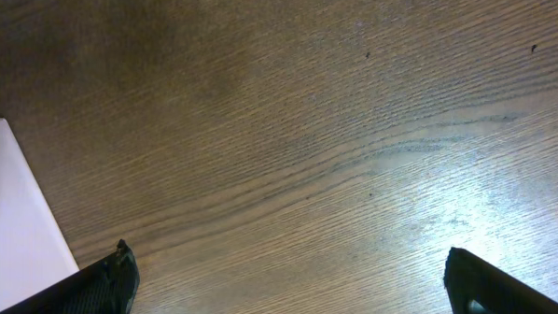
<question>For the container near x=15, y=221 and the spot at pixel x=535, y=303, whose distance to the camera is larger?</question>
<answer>the container near x=15, y=221</answer>
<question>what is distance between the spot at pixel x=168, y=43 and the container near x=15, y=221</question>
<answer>around 0.156 meters</answer>
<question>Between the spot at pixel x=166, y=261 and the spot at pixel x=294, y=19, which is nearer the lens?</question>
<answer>the spot at pixel x=294, y=19</answer>
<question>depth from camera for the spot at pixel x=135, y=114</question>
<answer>around 0.191 meters</answer>
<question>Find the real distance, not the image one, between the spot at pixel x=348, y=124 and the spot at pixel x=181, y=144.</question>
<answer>around 0.108 meters</answer>
